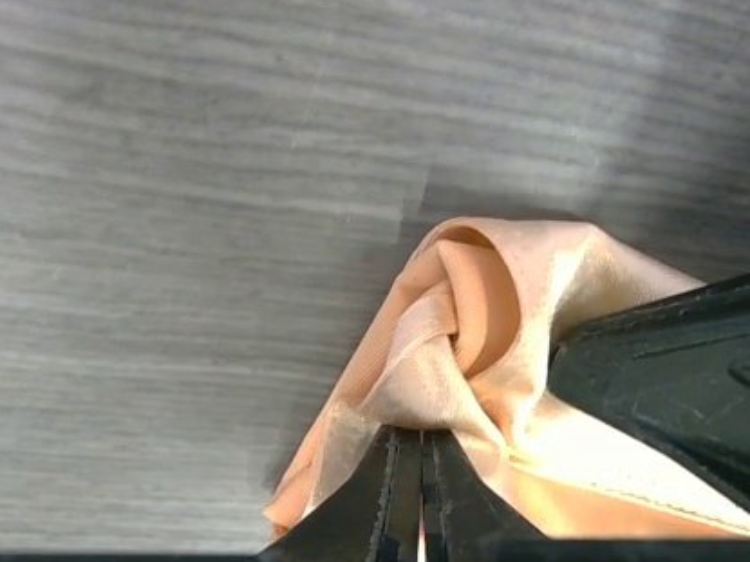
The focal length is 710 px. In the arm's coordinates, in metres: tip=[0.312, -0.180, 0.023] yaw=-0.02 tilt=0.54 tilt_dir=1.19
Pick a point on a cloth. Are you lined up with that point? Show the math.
Cloth: pixel (450, 356)
Spot straight below the gripper: (407, 420)
Error right in the picture ≈ 0.005 m
Error up in the picture ≈ 0.022 m
Picture right, in the arm's axes = (cos(yaw), sin(yaw)) = (cos(-0.02), sin(-0.02)) = (1.000, -0.020)
Picture up, in the arm's axes = (-sin(yaw), cos(yaw)) = (0.020, 1.000)
Move = error right × picture right + error up × picture up = 0.005 × (1.000, -0.020) + 0.022 × (0.020, 1.000) = (0.005, 0.022) m
Target = tip + move = (0.312, -0.180) + (0.005, 0.022) = (0.317, -0.158) m
Distance to move = √(0.005² + 0.022²) = 0.023 m
Lined up (within 0.02 m)? 0.023 ≥ 0.02, so no
